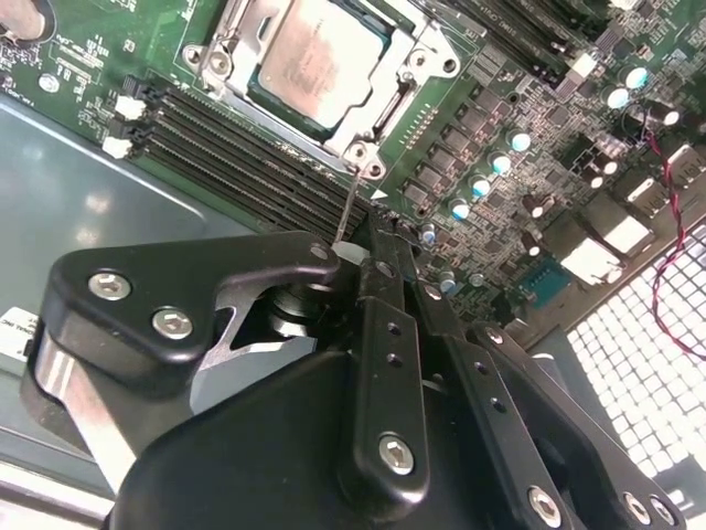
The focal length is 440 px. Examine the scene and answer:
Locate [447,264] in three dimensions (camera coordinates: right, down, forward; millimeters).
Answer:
(52, 1, 237)

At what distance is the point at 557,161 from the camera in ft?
0.668

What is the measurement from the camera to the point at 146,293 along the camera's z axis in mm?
72

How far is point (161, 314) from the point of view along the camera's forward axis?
0.229ft

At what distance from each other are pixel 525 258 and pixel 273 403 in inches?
7.70

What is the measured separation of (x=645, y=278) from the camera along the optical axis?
188 mm

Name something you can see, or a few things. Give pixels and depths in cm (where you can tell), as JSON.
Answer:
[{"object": "thin wire lever", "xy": [350, 204]}, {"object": "cpu", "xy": [320, 61], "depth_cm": 17.9}, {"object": "cover", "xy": [425, 65], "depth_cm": 18.0}]

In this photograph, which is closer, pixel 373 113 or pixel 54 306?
pixel 54 306

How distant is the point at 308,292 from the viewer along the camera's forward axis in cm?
10.6

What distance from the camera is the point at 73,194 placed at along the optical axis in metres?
0.217

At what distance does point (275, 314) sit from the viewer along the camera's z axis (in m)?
0.107

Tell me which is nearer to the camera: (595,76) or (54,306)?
(54,306)

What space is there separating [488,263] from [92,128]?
20.9cm

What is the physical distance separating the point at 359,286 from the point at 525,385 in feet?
0.150

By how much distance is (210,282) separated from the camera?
8.2cm

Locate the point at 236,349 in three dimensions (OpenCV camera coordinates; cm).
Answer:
(-2.5, 1.9, 9.8)

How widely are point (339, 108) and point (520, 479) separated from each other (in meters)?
0.161

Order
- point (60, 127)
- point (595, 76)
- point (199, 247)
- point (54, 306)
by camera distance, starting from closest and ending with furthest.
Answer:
point (54, 306) < point (199, 247) < point (595, 76) < point (60, 127)
